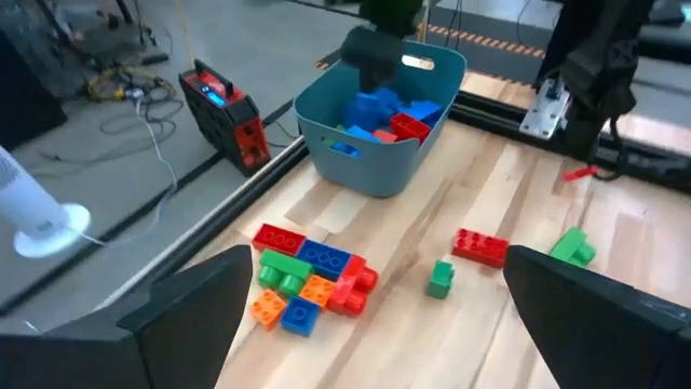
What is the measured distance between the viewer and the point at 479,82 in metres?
0.719

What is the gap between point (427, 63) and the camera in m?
0.623

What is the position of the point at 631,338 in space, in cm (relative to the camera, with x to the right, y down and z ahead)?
(5.3, 2.6, 6.4)

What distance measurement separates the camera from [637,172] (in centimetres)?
52.0

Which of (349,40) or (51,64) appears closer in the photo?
(349,40)

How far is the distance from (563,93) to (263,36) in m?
2.840

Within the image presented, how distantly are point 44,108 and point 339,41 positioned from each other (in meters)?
2.046

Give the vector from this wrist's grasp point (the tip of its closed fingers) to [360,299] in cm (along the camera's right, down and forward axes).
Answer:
(0.2, 9.3, 27.5)

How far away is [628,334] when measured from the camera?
6.5 centimetres

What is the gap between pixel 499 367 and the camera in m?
0.354

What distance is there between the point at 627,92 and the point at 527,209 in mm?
207

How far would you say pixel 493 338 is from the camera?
37.4 cm

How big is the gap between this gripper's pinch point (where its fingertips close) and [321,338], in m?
0.306

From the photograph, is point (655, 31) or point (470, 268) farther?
point (655, 31)

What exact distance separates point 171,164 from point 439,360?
1870mm

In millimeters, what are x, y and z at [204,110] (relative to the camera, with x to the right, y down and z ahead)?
(-710, -428, 1715)

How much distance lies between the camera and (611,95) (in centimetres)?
47.4

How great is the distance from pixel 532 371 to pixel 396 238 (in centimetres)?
20.9

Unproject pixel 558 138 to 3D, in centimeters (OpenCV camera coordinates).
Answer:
(34.5, -9.7, 56.9)

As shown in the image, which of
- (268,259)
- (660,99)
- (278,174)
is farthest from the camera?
(660,99)

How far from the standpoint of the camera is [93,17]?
298.8cm

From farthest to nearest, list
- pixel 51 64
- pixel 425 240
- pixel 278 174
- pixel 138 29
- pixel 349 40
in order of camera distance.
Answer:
pixel 138 29 → pixel 51 64 → pixel 278 174 → pixel 425 240 → pixel 349 40

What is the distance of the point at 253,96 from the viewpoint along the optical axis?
7.598 feet

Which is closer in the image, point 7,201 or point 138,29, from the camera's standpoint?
point 7,201

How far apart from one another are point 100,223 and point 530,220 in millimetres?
1800

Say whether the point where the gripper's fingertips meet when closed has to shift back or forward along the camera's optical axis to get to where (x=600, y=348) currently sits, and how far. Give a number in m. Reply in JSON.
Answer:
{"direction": "back", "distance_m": 0.038}

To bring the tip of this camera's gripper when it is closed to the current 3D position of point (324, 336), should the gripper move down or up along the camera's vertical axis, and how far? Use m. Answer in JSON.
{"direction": "down", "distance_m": 0.133}
